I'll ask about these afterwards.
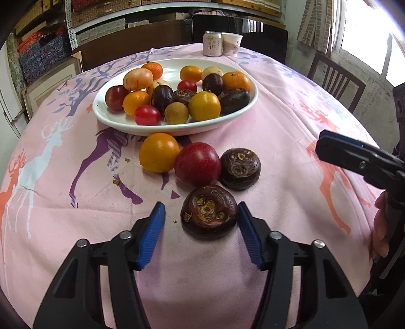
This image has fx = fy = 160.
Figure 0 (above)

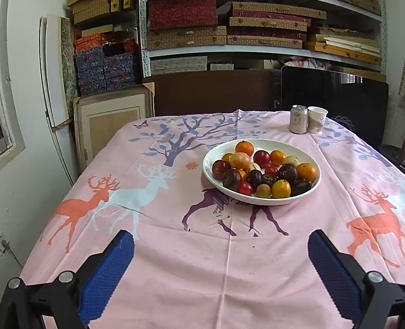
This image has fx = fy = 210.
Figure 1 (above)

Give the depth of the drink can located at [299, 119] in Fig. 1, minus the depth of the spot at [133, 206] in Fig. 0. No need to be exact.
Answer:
525 millimetres
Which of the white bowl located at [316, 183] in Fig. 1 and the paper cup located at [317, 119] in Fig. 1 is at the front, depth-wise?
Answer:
The white bowl
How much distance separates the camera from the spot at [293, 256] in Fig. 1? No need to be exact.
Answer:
267 millimetres
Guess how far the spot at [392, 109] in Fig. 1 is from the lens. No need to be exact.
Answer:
1199 millimetres
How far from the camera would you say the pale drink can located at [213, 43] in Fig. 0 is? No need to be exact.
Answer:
383 millimetres
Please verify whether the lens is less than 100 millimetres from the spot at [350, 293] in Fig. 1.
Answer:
Yes
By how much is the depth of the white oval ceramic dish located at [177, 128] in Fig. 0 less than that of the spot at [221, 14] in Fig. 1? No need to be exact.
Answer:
1181 millimetres
